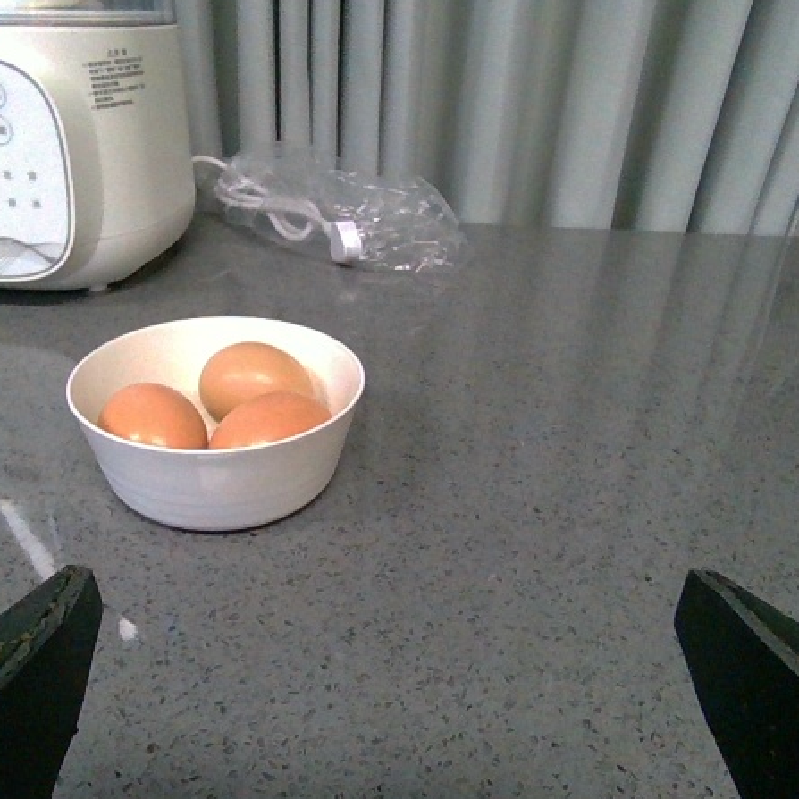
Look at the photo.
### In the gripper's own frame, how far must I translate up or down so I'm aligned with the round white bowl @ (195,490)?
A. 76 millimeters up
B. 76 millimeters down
B. 76 millimeters down

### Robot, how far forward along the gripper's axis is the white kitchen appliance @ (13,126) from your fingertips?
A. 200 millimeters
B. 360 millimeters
B. 360 millimeters

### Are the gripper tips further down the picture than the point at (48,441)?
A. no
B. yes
B. yes

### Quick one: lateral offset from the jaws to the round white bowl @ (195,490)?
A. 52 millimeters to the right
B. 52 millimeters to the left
B. 52 millimeters to the left

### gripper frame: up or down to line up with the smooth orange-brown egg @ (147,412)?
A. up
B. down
B. down

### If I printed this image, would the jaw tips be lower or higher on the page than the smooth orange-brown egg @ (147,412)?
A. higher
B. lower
B. lower

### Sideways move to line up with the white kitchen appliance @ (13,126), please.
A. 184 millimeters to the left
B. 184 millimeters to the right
A. 184 millimeters to the left

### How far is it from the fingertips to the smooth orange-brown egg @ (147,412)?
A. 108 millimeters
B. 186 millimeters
B. 186 millimeters

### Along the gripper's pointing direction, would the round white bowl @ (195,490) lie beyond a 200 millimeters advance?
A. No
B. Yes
A. No

